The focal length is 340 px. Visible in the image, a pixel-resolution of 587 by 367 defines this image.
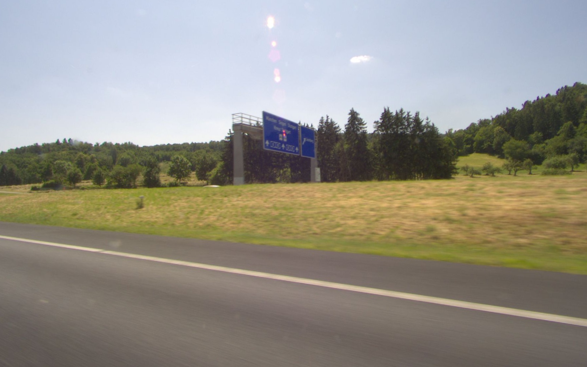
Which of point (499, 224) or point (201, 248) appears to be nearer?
point (201, 248)

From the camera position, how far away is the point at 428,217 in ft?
42.0

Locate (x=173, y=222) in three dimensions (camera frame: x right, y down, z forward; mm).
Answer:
(-6137, 1906, 17532)

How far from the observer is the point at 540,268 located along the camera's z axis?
719 cm

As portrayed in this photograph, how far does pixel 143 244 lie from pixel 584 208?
13947mm

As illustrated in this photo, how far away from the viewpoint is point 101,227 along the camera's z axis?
50.5 ft

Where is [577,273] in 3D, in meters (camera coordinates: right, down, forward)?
(5.60, 1.72, 6.85)

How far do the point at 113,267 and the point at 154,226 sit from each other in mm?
10320

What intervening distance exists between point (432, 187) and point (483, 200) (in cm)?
409

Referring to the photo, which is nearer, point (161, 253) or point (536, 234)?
point (161, 253)

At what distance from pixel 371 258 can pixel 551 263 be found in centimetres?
393

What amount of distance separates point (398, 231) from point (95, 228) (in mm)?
12878

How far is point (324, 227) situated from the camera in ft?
45.0

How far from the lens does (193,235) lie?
1258 centimetres

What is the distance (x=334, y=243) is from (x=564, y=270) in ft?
17.7

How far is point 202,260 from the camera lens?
779 cm

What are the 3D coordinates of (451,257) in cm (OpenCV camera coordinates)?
(366, 165, 804)

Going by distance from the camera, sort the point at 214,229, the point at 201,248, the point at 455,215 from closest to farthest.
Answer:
the point at 201,248
the point at 455,215
the point at 214,229

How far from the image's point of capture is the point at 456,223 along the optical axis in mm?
11914

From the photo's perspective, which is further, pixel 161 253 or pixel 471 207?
pixel 471 207

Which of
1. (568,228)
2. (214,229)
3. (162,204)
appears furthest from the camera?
(162,204)

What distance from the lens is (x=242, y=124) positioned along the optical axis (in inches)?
1355

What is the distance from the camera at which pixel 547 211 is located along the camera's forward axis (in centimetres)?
1155
